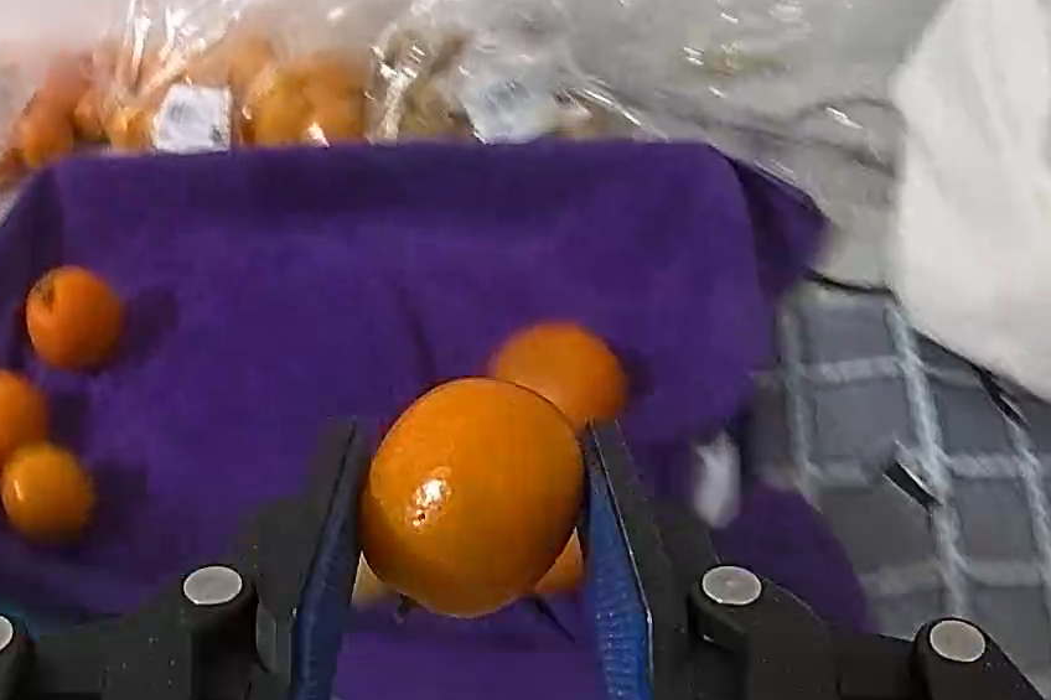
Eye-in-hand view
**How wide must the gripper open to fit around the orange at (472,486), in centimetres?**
3.0

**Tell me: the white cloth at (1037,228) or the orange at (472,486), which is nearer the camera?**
orange

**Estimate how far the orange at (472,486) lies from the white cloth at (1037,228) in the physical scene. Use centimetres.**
20.3

